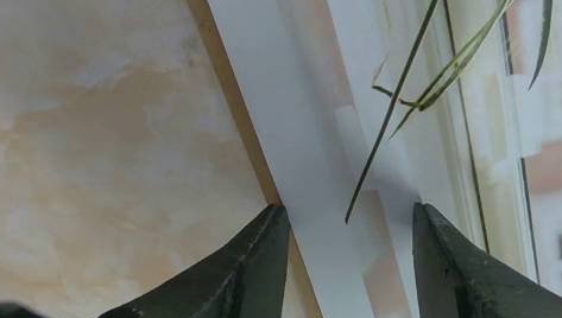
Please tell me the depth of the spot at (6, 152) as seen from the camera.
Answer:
0.162 m or so.
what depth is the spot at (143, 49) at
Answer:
Somewhere near 0.141 m.
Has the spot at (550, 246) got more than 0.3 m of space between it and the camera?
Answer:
no
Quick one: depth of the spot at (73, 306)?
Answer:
Depth: 0.186 m.
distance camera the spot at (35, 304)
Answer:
Its depth is about 0.188 m.
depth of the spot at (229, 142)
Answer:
Its depth is about 0.149 m.
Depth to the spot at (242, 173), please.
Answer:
That's 0.153 m.
